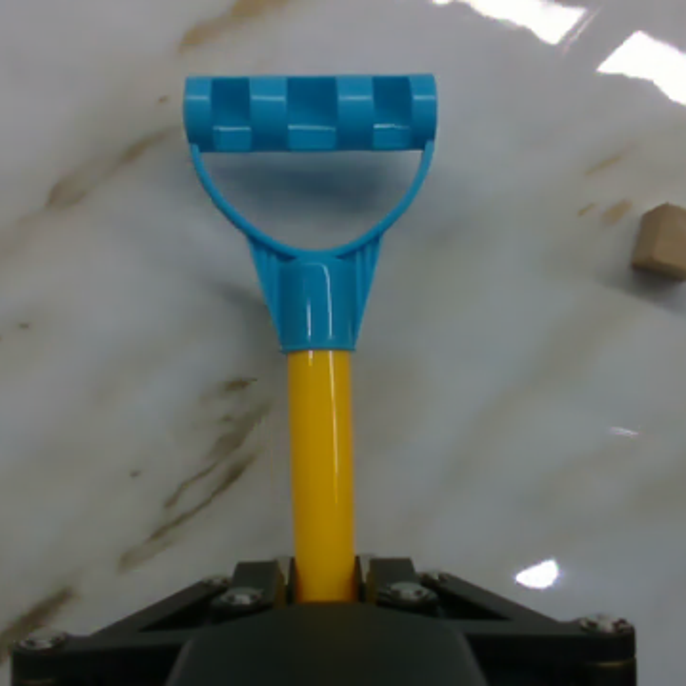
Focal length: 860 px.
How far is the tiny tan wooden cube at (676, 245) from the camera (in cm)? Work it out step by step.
True span ≈ 2.1 cm
Edges: (669, 275), (685, 210)
Span in pixels = √((685 - 669)² + (275 - 210)²) = 67 px
Distance from the camera = focal length · true span / span in pixels = 860 · 2.1 / 67 = 27.0 cm
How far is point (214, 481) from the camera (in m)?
0.28
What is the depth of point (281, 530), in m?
0.28
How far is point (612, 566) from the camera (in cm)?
28.8
